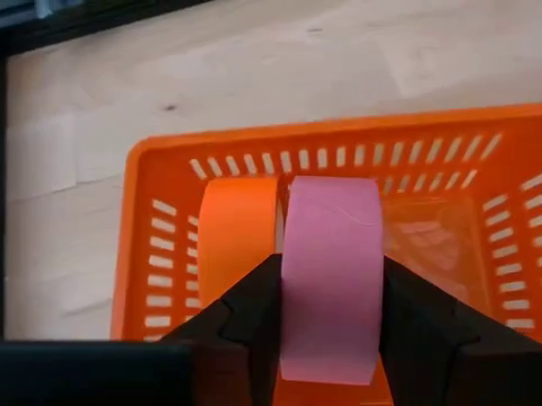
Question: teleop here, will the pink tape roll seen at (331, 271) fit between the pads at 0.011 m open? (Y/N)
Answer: N

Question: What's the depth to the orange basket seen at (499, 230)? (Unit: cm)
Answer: Around 15 cm

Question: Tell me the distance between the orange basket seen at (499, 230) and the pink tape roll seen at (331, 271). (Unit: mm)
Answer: Around 100 mm

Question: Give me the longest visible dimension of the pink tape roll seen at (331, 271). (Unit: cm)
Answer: Around 6 cm

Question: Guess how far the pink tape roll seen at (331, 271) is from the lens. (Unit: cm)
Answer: Around 9 cm

